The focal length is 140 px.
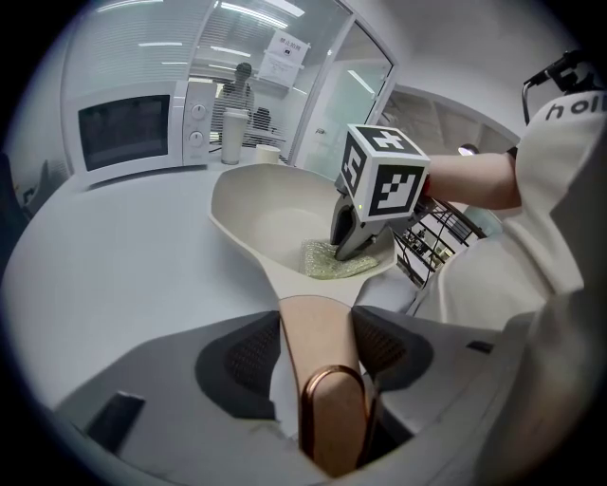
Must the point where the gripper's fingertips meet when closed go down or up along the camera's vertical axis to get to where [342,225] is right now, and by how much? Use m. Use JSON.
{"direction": "up", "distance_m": 0.075}

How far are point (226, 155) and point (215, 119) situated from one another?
0.884 m

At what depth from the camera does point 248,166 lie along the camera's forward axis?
0.849ft

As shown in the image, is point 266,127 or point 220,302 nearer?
point 220,302

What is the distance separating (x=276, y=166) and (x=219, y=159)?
0.347 metres

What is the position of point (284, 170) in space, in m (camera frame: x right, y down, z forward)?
(-0.069, -0.161, 0.319)

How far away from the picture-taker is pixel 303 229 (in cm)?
30.7

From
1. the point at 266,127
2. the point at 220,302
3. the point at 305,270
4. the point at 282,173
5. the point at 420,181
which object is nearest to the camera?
the point at 420,181

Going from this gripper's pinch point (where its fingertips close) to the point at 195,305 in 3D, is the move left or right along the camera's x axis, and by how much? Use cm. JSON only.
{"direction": "left", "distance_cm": 14.6}

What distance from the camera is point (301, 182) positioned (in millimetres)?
345

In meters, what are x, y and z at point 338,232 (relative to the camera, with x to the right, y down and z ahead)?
(0.044, -0.010, 0.247)

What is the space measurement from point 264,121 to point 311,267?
150.3 cm

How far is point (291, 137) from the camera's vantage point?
4.478ft

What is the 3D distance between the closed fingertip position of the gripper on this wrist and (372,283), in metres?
0.192

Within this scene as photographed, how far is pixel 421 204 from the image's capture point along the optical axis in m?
0.179

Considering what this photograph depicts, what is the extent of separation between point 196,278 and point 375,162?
9.31 inches

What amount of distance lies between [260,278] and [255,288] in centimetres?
1.6

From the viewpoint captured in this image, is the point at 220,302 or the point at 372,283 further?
the point at 372,283

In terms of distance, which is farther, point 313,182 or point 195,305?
point 313,182

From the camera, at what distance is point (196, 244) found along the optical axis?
0.188 meters

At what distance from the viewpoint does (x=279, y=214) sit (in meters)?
0.318

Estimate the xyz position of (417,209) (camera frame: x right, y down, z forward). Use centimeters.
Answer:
(15.4, -4.2, 18.1)

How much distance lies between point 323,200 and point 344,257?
0.182 meters

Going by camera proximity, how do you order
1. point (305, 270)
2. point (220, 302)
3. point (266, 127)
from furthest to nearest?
point (266, 127) → point (305, 270) → point (220, 302)

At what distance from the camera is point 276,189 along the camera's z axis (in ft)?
1.075

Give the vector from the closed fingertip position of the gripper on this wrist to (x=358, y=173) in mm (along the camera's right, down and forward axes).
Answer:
(35, -114, 13)

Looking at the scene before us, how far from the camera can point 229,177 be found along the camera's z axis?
0.220 m
